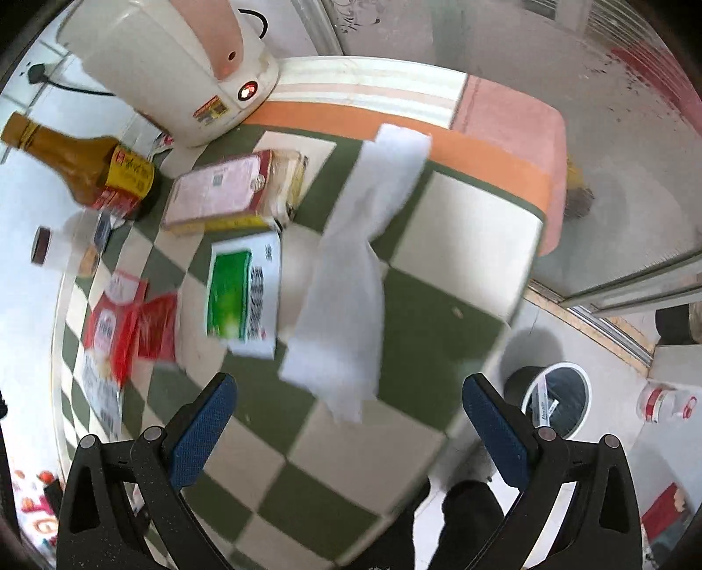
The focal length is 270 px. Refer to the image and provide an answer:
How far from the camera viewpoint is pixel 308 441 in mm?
175

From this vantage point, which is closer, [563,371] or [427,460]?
[427,460]

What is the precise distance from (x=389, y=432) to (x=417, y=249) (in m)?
0.122

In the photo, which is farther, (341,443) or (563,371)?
(563,371)

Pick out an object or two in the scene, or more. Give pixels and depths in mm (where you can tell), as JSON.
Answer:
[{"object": "trash bin", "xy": [557, 395], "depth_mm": 646}, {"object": "sauce bottle", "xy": [84, 167]}, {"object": "white tissue", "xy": [351, 285], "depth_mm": 177}, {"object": "electric kettle", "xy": [176, 66]}, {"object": "checkered tablecloth", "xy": [461, 246], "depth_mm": 164}]

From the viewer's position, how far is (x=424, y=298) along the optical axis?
0.548ft

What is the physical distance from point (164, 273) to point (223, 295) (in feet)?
0.320

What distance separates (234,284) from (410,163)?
6.29 inches

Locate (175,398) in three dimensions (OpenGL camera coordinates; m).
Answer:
(-0.169, -0.098, -0.211)

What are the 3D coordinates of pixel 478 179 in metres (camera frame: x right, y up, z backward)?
(0.091, 0.084, -0.165)

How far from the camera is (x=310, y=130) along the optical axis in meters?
0.205

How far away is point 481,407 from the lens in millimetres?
88

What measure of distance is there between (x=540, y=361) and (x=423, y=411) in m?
0.904

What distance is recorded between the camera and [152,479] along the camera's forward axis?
0.043 m

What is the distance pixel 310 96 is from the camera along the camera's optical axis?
0.706 ft

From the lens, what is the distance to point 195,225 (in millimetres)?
205

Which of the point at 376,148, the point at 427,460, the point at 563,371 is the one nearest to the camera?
the point at 427,460

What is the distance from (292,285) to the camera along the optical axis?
0.191 meters
